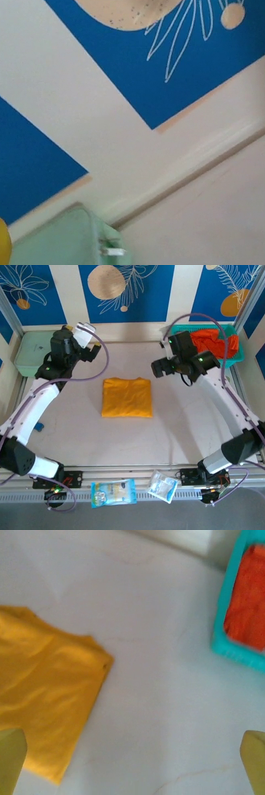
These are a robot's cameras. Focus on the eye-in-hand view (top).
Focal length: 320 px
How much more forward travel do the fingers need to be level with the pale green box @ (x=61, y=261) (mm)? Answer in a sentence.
The forward offset of the pale green box @ (x=61, y=261) from the gripper's fingertips along the approach axis is 259 mm.
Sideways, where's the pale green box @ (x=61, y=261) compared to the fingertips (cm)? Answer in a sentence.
I need to move sideways to line up with the pale green box @ (x=61, y=261), and the move is 15.4 cm to the left.
